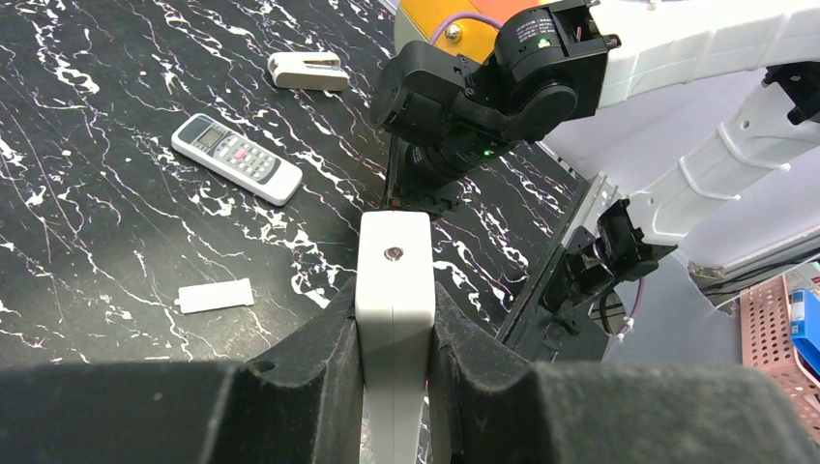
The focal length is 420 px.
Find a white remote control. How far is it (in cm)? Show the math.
Pixel: (220, 149)
Endpoints: (180, 127), (295, 190)
Size in pixels = sqrt((295 - 180)^2 + (190 - 127)^2) = 131 px
True size ≈ 13.5 cm
Distance from the camera = focal length * true size / size in pixels = 420 * 13.5 / 131 = 43.3 cm
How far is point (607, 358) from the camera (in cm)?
56.8
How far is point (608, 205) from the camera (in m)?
0.774
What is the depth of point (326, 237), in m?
0.467
